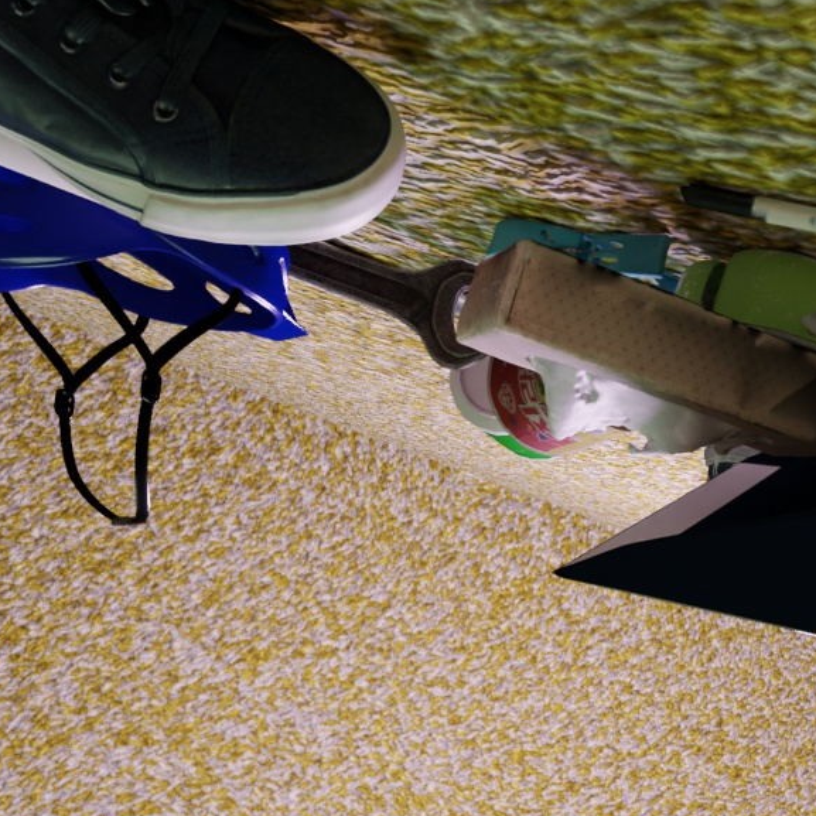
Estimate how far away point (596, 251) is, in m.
0.684
